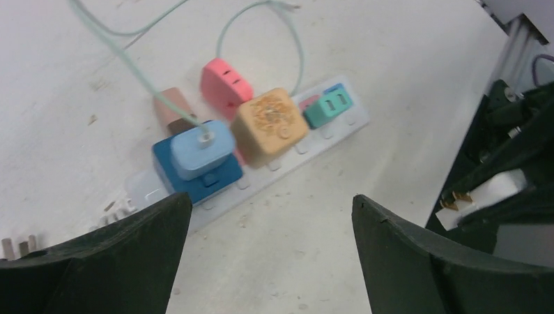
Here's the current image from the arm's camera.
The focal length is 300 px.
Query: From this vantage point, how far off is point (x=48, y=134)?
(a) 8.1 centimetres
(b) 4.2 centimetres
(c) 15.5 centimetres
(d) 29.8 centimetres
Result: d
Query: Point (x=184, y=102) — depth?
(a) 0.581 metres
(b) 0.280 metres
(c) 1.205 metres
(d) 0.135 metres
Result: b
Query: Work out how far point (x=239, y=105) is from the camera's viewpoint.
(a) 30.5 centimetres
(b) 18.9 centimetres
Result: a
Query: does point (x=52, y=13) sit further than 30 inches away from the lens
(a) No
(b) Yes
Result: a
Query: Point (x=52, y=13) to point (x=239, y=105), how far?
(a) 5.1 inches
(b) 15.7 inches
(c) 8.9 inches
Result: c
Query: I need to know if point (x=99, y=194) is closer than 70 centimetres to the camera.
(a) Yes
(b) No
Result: a
